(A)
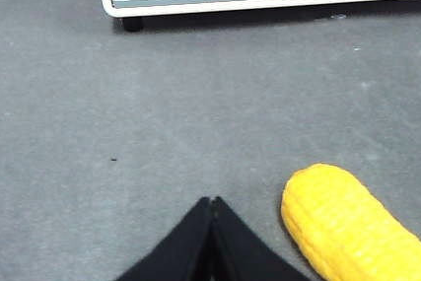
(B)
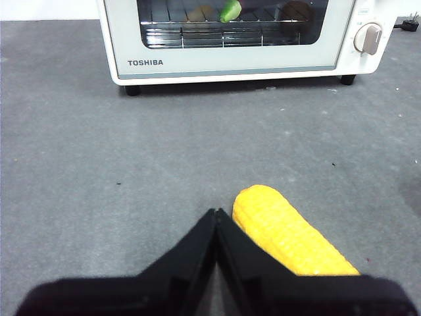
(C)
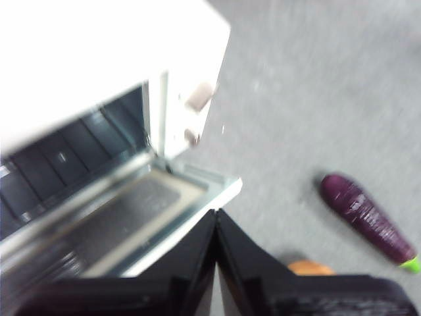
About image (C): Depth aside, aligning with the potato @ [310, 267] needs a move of 10.6 centimetres to the right and 16.2 centimetres down.
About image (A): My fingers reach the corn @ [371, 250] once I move 6.5 centimetres to the right, 4.4 centimetres down and 5.0 centimetres forward.
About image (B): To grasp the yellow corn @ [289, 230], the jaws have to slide right.
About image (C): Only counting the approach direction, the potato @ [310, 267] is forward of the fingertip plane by 16.7 centimetres.
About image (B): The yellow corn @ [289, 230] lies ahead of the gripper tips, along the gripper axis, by 6.2 centimetres.
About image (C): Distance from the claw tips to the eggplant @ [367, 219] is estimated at 33.8 centimetres.
